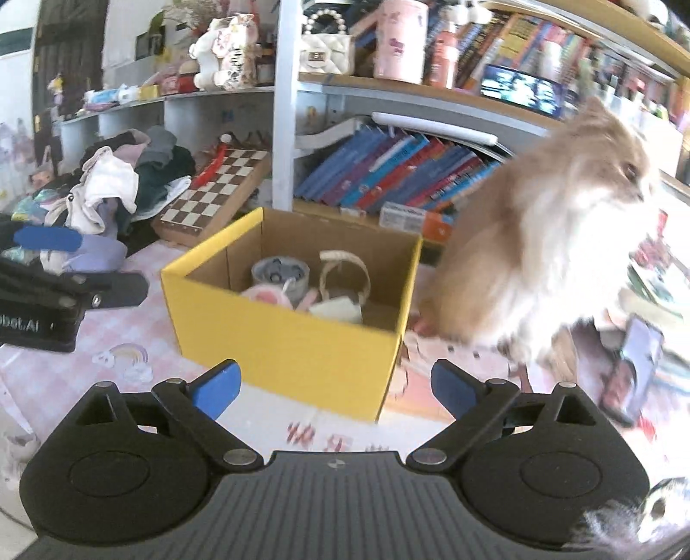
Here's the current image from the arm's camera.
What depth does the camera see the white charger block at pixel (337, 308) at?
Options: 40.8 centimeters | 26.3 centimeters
40.8 centimeters

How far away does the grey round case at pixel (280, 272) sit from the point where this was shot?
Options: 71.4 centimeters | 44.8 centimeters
44.8 centimeters

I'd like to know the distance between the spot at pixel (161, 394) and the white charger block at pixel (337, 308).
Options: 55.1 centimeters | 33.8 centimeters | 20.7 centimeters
33.8 centimeters

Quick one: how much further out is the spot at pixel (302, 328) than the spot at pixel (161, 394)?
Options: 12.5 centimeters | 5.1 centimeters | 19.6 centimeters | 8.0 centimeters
19.6 centimeters

